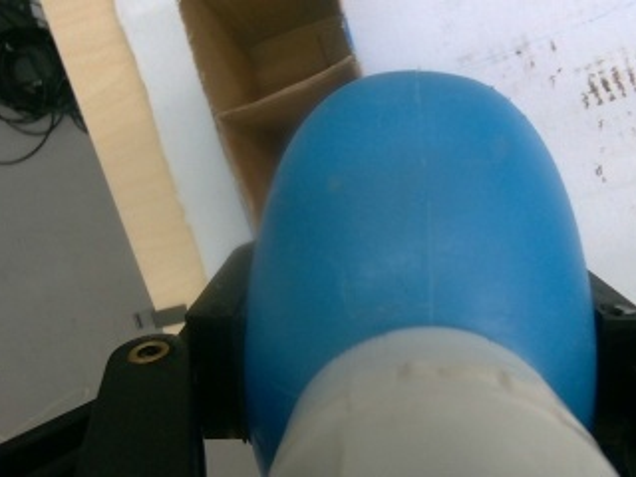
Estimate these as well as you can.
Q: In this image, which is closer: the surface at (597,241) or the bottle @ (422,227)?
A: The bottle @ (422,227).
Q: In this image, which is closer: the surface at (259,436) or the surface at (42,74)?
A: The surface at (259,436).
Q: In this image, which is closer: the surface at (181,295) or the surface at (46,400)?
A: The surface at (181,295).
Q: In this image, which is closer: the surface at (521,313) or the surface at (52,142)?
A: The surface at (521,313).
